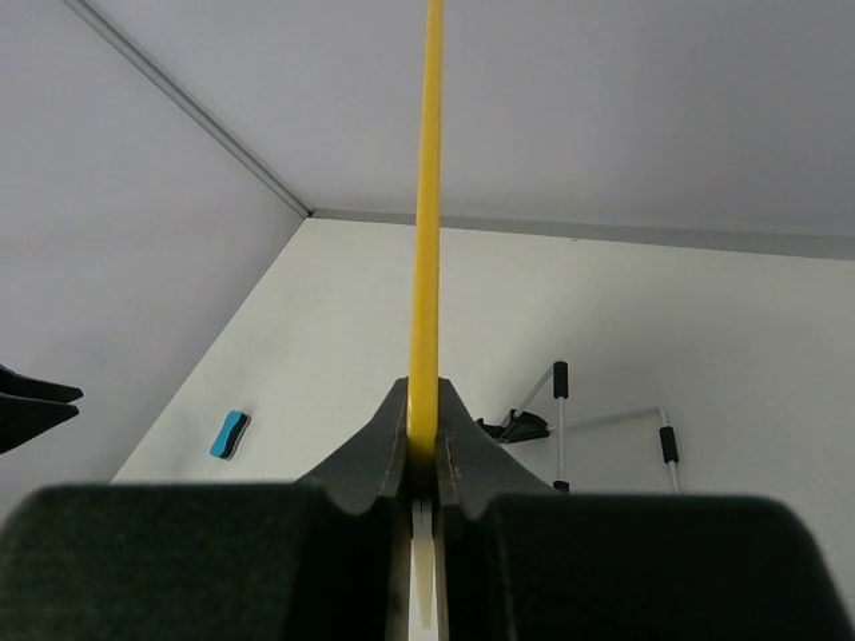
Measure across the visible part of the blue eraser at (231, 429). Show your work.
True size ≈ 7.2 cm
Edge pixels: (219, 456), (241, 411)
Size in pixels = sqrt((241 - 219)^2 + (456 - 411)^2) = 50 px
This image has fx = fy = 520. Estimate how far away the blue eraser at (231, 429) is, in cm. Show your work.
Distance from the camera = focal length * true size / size in pixels = 520 * 7.2 / 50 = 74.9 cm
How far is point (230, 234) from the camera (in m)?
1.07
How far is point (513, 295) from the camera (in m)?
0.59
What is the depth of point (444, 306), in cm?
65.8
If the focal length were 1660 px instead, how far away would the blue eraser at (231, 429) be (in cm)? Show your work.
Distance from the camera = focal length * true size / size in pixels = 1660 * 7.2 / 50 = 239.0 cm
